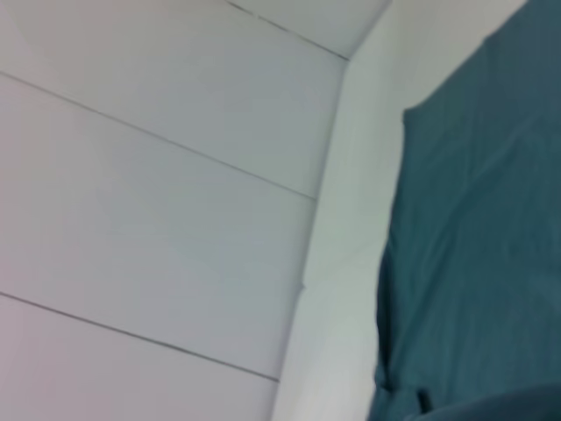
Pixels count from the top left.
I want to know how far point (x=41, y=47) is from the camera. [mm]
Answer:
1058 mm
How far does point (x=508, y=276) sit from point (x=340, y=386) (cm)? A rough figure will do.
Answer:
34 cm
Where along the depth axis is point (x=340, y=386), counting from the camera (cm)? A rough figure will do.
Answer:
73 cm
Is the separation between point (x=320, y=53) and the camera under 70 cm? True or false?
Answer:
false
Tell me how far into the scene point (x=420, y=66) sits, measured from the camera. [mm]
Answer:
847 mm
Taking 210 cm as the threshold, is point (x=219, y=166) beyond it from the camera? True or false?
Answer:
false
